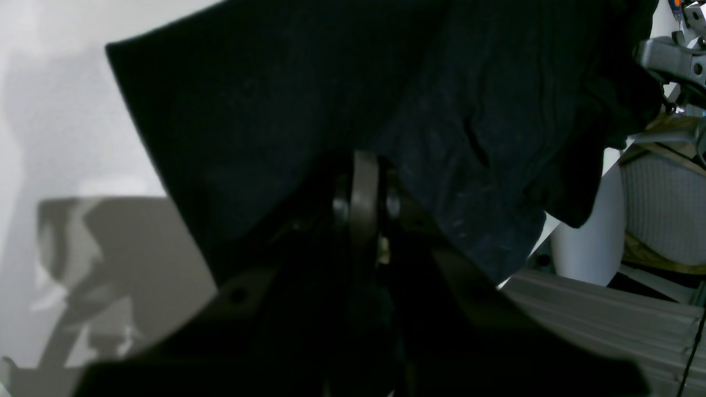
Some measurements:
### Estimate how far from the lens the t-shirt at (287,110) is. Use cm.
Around 13.4 cm

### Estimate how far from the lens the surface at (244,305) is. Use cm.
Around 6.2 cm

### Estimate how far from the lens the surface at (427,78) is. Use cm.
Around 17.7 cm

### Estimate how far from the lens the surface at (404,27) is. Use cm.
Around 16.1 cm

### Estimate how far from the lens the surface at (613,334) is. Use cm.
Around 22.6 cm

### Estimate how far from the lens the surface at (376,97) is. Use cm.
Around 16.1 cm

